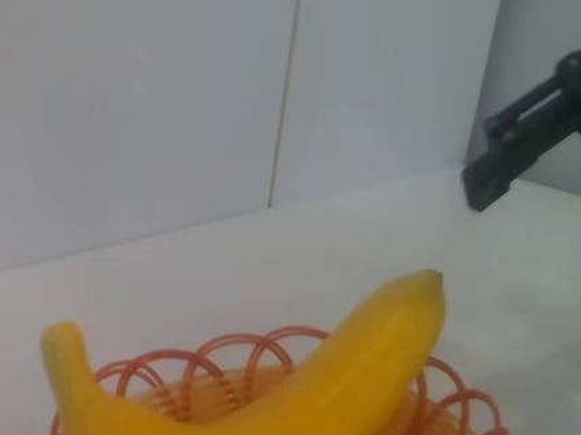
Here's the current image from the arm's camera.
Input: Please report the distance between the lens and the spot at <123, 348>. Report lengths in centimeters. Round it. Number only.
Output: 43
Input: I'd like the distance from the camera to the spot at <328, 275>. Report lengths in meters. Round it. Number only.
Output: 0.58
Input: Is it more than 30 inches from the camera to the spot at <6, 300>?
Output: no
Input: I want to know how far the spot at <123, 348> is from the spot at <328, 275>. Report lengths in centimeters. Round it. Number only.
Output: 19
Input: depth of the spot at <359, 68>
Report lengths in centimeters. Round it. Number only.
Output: 75
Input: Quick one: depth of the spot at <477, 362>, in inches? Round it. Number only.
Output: 19
